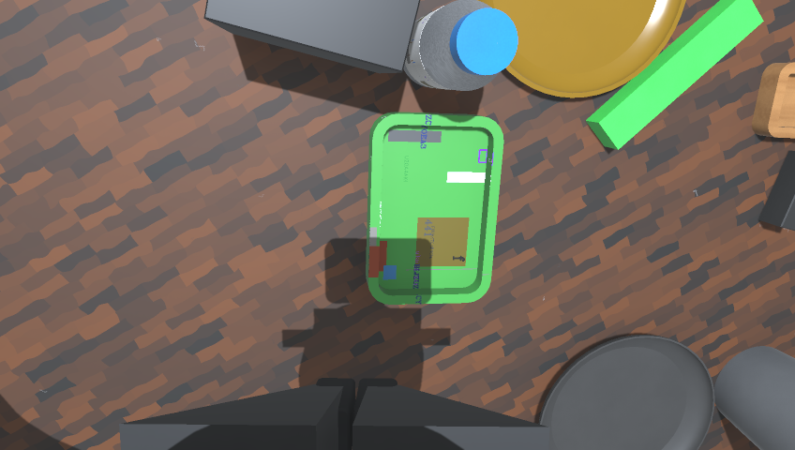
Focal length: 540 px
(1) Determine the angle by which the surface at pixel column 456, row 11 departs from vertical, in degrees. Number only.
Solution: 24
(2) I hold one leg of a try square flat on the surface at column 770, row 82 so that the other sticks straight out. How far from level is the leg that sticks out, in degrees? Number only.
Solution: 0
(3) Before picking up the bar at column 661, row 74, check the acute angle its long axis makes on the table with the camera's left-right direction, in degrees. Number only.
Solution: 42
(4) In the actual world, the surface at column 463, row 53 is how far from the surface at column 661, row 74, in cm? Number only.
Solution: 19.5
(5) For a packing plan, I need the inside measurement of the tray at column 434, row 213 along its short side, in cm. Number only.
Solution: 7.6
